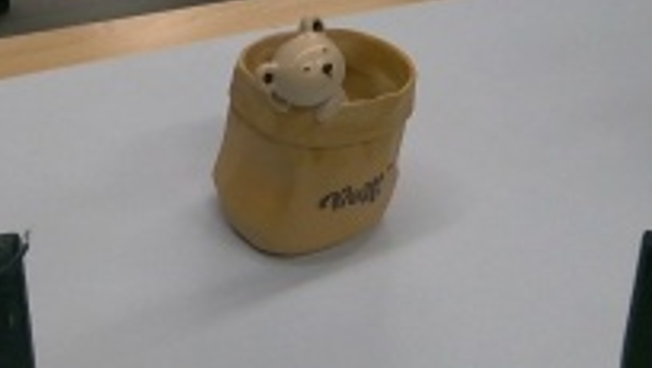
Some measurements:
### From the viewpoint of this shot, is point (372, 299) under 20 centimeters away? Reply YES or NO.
NO.

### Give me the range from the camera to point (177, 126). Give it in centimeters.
38.7 centimeters.

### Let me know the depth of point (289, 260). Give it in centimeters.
31.2 centimeters.

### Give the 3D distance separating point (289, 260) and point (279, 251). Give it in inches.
0.4 inches.

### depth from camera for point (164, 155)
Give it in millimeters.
364 millimeters.

